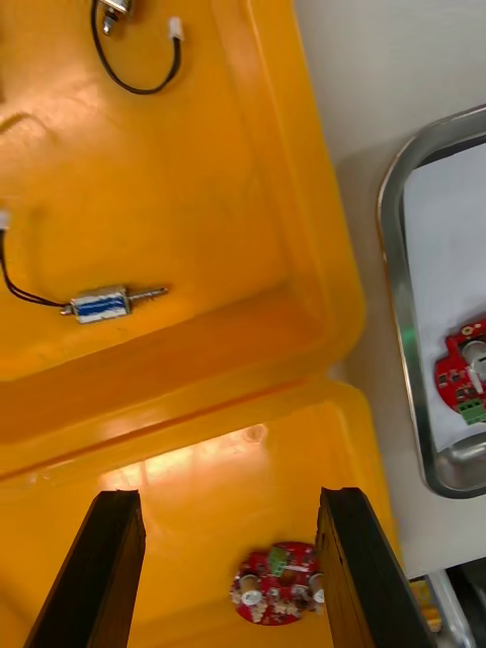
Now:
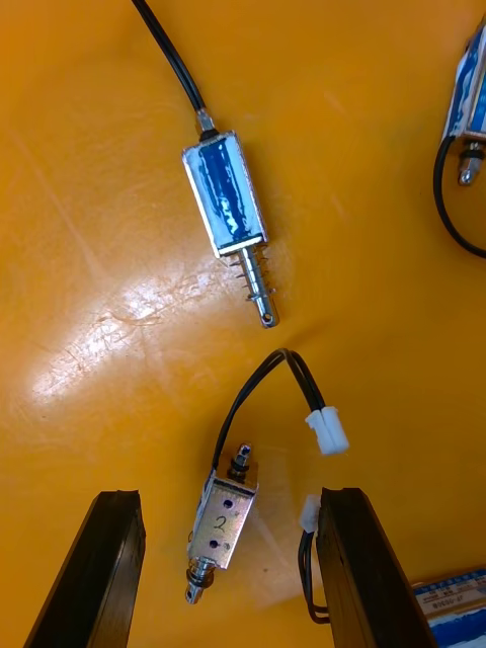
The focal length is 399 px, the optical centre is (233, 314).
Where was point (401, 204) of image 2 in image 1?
[79, 40]
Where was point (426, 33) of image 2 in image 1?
out of view
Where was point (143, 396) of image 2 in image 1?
out of view
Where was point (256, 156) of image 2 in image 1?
out of view
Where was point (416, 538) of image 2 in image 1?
[88, 264]
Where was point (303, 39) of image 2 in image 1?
out of view
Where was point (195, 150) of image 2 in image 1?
out of view
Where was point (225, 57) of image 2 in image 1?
out of view
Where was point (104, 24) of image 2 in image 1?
out of view
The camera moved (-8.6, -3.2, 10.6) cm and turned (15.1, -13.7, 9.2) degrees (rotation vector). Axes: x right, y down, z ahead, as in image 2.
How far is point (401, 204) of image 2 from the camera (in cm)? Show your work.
Same point in image 1: (79, 40)
Lens distortion: small
Without the rotation = (79, 40) rotated by (-15.1, 13.7, -9.2) degrees = (166, 200)
Parallax in x = 166 - 401 = -235 px
Pixels from centre = 166 - 233 = -67 px
Depth = (focal length * move right - pixels from centre * move ahead) / parallax = (399 * (-8.6) - (-67) * 10.6) / (-235) = (-3431.4 - (-710.2)) / (-235) = -2721.2 / (-235) = 11.6 cm
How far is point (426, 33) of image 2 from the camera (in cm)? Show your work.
Same point in image 1: out of view, so can't triangulate
Estimated depth ~ 10.7 cm
